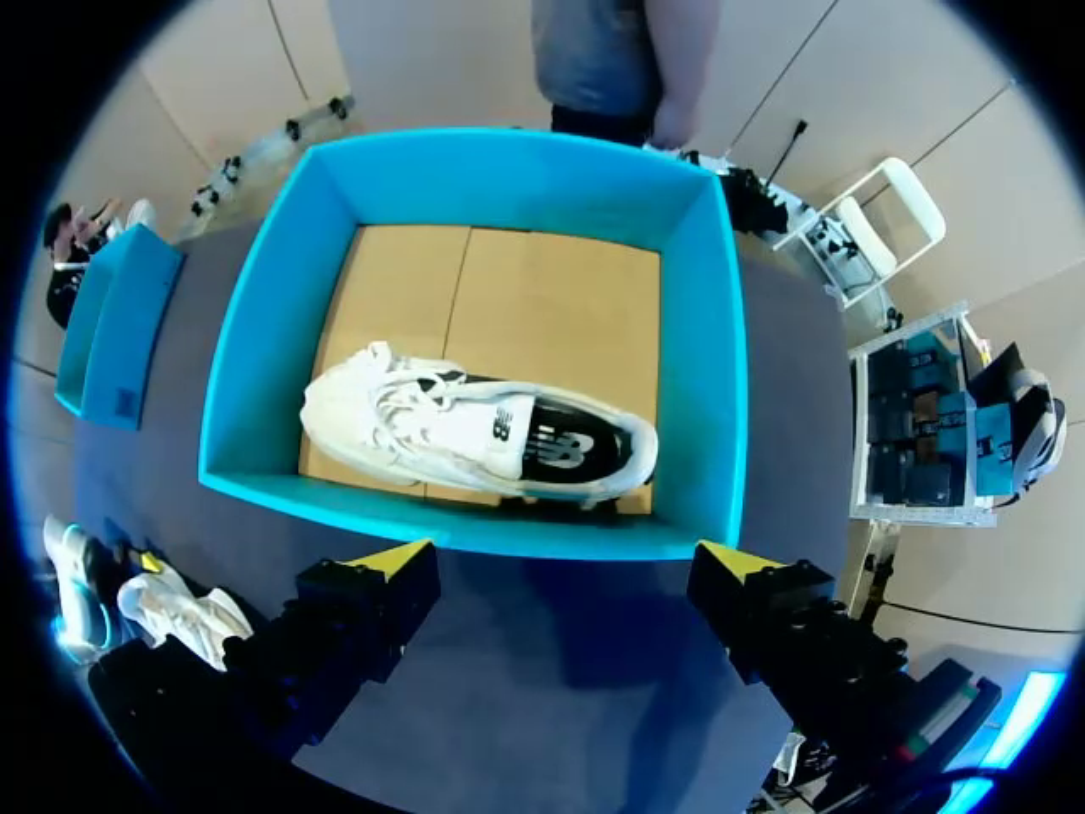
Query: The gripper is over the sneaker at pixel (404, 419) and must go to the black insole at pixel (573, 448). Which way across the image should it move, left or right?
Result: right
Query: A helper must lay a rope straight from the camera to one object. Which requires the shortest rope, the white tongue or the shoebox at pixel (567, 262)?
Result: the white tongue
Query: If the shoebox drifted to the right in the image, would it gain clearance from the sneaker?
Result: yes
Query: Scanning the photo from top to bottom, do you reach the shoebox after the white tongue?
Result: no
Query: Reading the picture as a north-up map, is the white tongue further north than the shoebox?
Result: no
